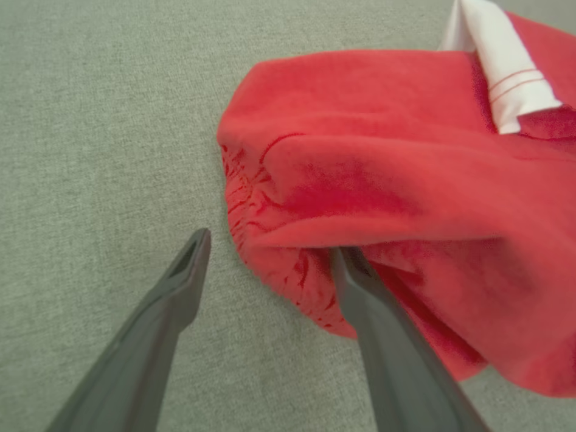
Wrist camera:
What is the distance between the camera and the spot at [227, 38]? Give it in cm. Close to 18 cm.
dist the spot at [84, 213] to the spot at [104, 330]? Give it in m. My estimate is 0.05 m.
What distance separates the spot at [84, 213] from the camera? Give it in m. It's about 0.12 m away.
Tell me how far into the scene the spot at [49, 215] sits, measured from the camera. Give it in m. Roughly 0.12 m.
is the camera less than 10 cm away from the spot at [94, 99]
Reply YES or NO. NO
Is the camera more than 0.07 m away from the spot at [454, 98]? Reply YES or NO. YES
